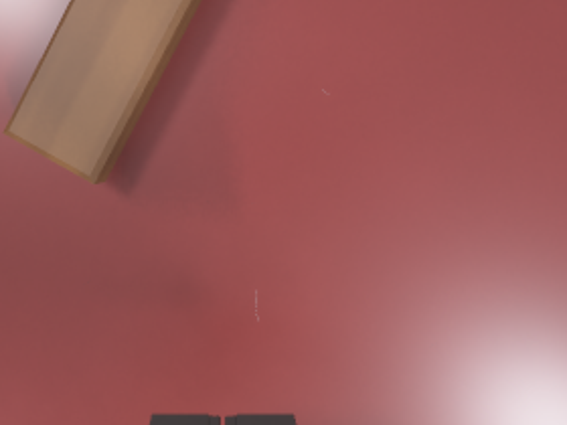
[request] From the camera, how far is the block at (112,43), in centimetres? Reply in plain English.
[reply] The block at (112,43) sits about 12 cm away.
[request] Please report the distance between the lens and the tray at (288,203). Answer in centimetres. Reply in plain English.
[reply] The tray at (288,203) sits about 13 cm away.
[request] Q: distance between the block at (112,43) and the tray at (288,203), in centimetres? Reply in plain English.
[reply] It's about 5 cm.
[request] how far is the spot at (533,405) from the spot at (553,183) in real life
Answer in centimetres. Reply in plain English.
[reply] Just about 4 cm.
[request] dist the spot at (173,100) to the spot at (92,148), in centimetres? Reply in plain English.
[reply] The distance is about 2 cm.
